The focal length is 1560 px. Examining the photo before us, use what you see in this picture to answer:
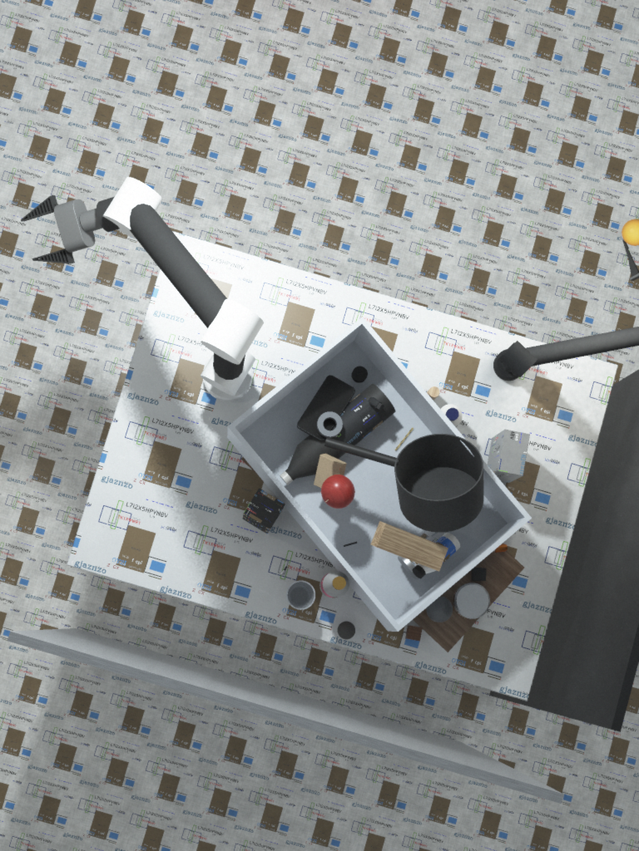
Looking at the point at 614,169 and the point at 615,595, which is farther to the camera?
the point at 614,169

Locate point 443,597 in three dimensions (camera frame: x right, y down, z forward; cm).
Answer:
(29.2, 40.7, 368.4)

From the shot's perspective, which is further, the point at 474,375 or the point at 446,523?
the point at 474,375

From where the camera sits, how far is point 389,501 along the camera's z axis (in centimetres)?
374.8

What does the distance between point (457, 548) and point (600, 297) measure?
4.526ft

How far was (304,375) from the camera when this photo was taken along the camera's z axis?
11.958 ft

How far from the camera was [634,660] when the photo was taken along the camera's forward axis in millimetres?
3141

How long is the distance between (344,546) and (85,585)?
3.587 feet

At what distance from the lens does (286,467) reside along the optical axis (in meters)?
3.74

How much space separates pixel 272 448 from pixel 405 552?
445 mm

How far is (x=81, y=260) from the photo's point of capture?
15.193 ft

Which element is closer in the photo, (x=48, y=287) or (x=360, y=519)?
(x=360, y=519)

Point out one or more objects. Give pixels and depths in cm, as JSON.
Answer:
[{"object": "box", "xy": [263, 510], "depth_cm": 352.1}, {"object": "pot", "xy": [433, 479], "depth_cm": 362.3}]

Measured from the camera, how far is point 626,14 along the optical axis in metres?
4.83

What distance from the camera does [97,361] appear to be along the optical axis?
4.60 m

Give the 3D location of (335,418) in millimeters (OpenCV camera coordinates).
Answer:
(38, -17, 3651)

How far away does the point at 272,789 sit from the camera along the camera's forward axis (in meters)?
4.47

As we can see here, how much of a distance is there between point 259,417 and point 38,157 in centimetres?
138.7
